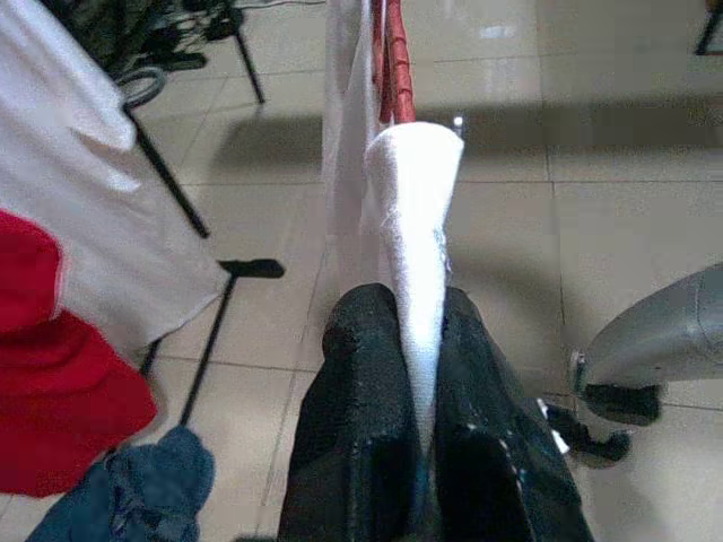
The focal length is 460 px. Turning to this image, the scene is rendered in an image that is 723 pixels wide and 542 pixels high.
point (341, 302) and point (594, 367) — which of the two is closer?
point (341, 302)

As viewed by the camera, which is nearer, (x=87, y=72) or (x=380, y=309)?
(x=380, y=309)

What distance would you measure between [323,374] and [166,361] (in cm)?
109.2

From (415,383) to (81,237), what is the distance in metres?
0.849

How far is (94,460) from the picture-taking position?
0.919 metres

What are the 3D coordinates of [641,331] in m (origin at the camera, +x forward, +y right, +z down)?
(0.455, 0.275, 0.060)

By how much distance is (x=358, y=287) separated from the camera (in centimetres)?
7.9

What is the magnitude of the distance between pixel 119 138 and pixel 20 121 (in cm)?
11.7

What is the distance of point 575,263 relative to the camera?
103.8 cm

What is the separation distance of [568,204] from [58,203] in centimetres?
106.8

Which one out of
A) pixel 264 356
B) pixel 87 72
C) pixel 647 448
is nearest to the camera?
pixel 87 72

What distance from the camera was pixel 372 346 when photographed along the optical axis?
0.067 meters

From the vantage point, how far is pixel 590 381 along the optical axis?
57.3 cm

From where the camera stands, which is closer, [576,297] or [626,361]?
[626,361]

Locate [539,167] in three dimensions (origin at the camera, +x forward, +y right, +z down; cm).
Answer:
(121.0, 46.1, -27.5)

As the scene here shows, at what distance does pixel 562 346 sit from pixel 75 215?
36.44 inches

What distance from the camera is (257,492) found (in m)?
0.872

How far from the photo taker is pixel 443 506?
0.205ft

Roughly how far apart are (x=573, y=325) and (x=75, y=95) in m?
0.959

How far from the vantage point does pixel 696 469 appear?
0.786 m

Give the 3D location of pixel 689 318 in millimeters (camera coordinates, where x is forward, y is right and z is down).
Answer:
(396, 282, 41)

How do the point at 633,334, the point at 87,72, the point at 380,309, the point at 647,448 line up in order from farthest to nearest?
the point at 647,448
the point at 87,72
the point at 633,334
the point at 380,309

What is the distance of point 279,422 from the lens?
36.76 inches
